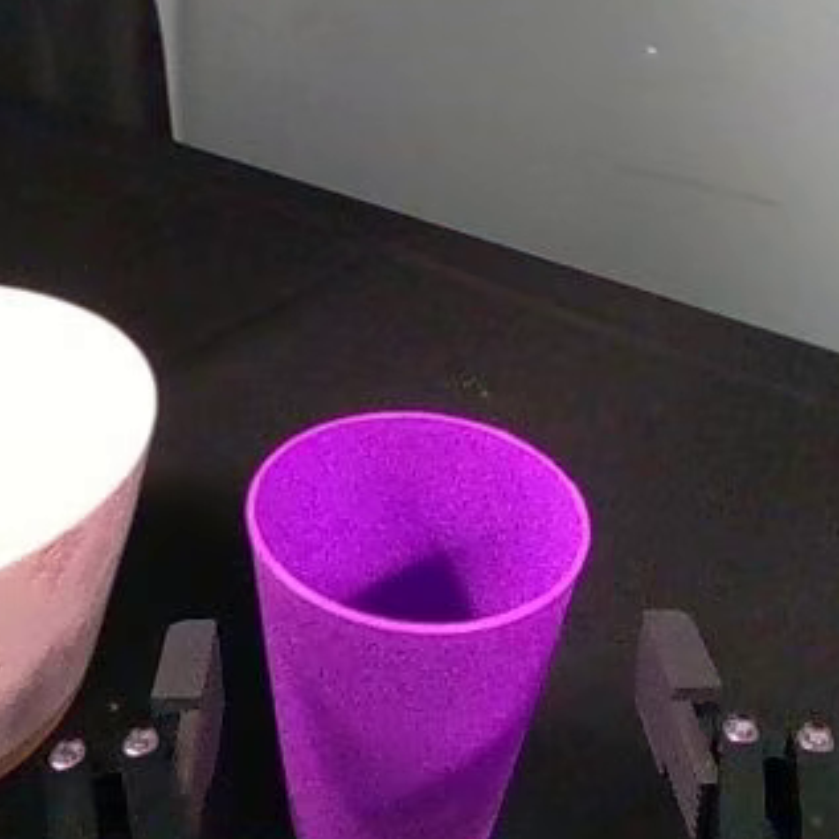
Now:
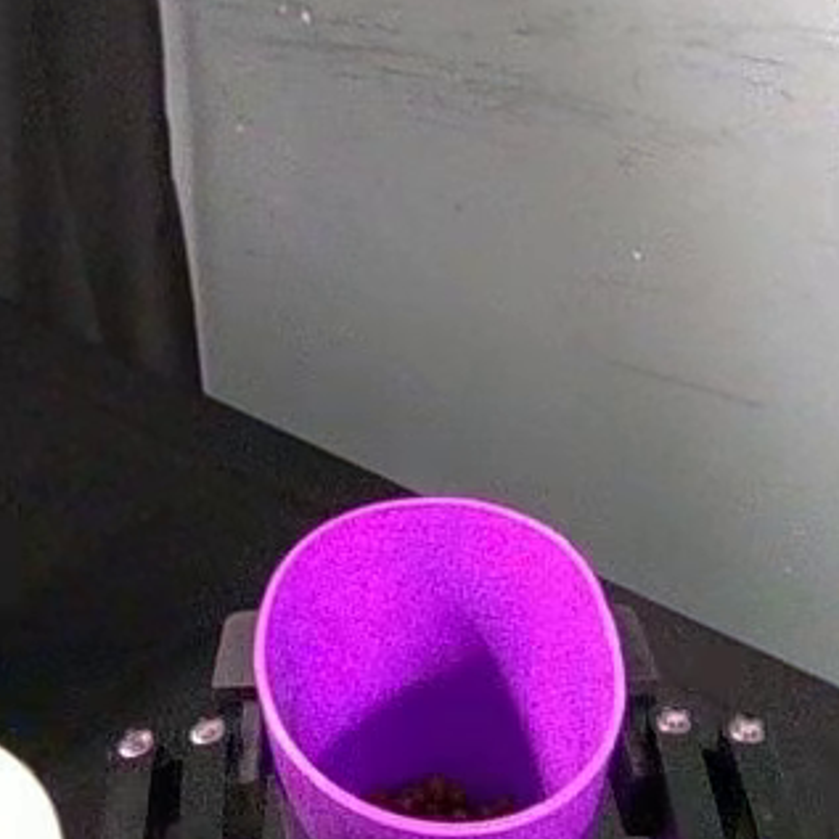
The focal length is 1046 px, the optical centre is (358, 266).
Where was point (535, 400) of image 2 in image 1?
[535, 216]
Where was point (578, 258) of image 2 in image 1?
[589, 57]
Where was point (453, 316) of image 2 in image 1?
[452, 131]
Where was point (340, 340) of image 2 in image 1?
[328, 167]
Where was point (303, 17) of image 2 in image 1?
out of view
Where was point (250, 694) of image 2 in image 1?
on the gripper
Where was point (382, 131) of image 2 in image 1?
out of view
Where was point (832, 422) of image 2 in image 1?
out of view
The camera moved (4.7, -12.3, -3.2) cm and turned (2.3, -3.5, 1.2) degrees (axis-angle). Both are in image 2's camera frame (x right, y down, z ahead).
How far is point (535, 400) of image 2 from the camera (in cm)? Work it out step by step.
In image 1: (535, 216)
Lens distortion: small
With the camera's turn undone = (535, 216) rotated by (-2.3, 3.5, -1.2) degrees = (601, 253)
Disparity in y = 253 - 400 = -147 px
Pixels from centre = 253 - 266 = -13 px
Depth = (focal length · move down - pixels from centre · move ahead) / disparity = (1046 · (-12.3) - (-13) · (-3.2)) / (-147) = (-12865.8 - 41.6) / (-147) = -12907.4 / (-147) = 87.8 cm
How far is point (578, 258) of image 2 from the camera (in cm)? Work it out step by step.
In image 1: (589, 57)
Lens distortion: small
With the camera's turn undone = (589, 57) rotated by (-2.3, 3.5, -1.2) degrees = (651, 92)
Disparity in y = 92 - 258 = -166 px
Pixels from centre = 92 - 266 = -174 px
Depth = (focal length · move down - pixels from centre · move ahead) / disparity = (1046 · (-12.3) - (-174) · (-3.2)) / (-166) = (-12865.8 - 556.8) / (-166) = -13422.6 / (-166) = 80.9 cm
